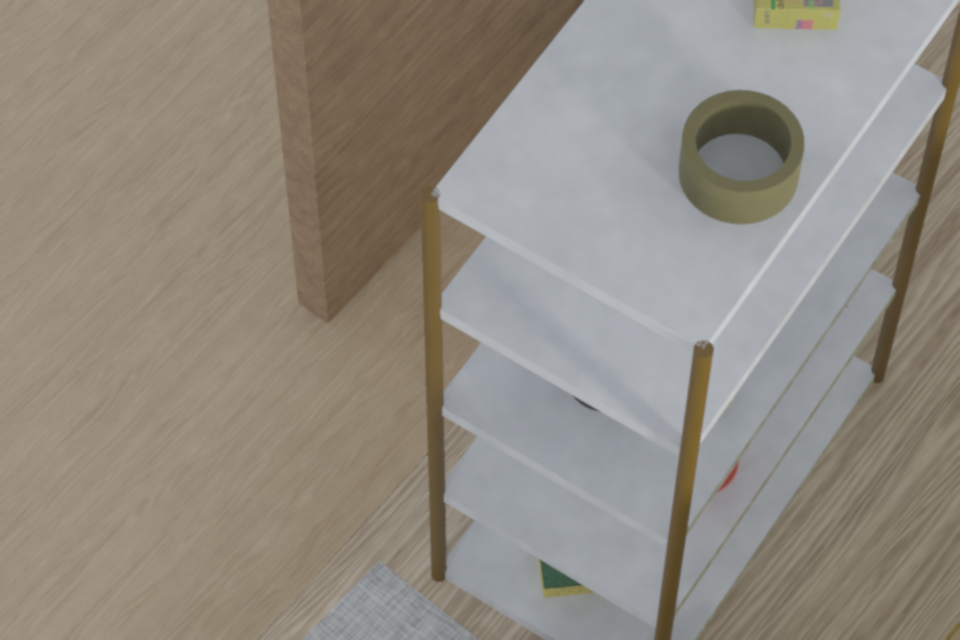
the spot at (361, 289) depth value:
416 cm.
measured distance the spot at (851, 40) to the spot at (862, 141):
18 cm.
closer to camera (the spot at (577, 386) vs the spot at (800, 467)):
The spot at (577, 386).
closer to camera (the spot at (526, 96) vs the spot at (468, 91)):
The spot at (526, 96).
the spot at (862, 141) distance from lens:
256 cm.
